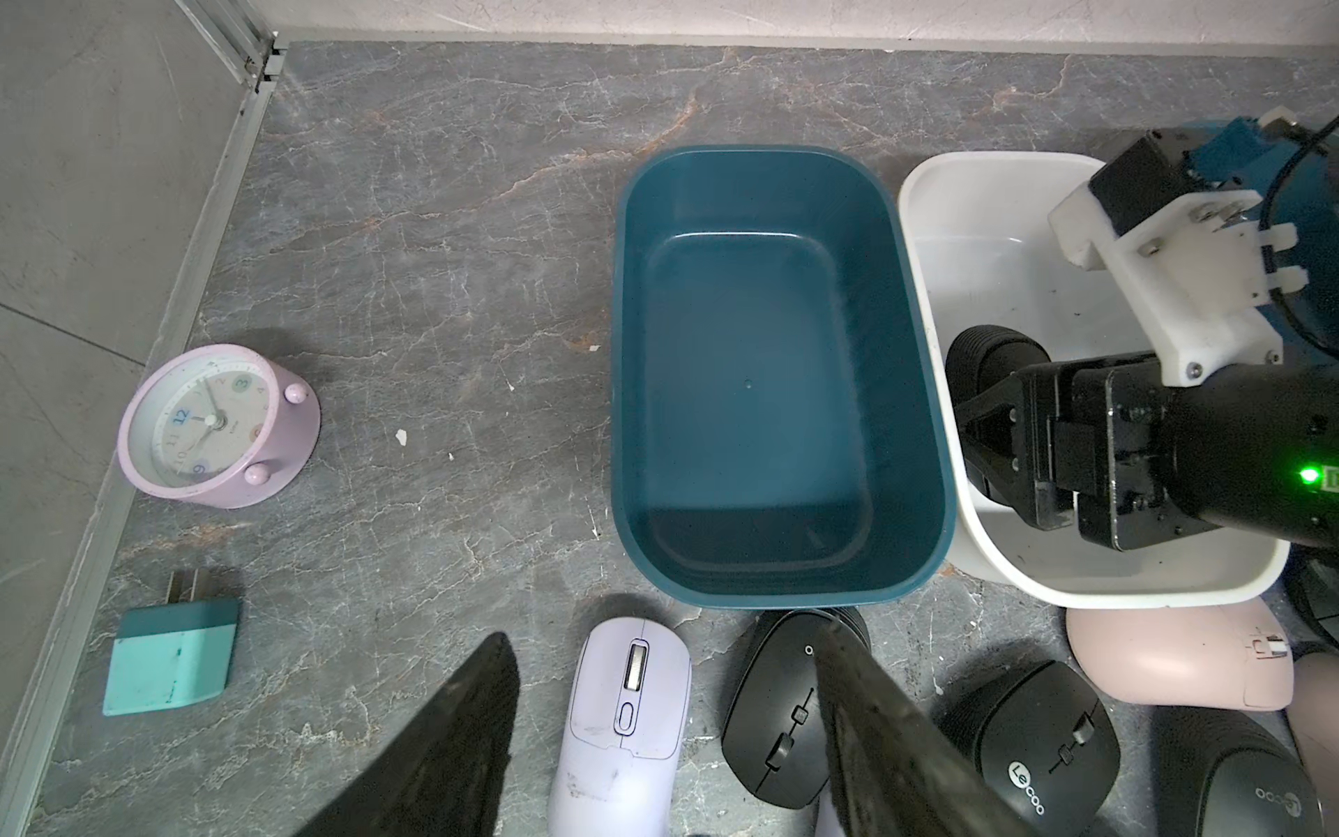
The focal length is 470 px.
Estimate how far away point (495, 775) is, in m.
0.081
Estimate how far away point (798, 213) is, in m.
0.323
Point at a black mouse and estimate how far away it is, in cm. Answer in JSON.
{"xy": [774, 742], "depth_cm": 22.5}
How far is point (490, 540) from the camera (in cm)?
27.4
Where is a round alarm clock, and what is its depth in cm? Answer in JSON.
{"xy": [220, 423], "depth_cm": 26.6}
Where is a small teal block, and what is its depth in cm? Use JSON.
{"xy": [174, 640], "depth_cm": 23.0}
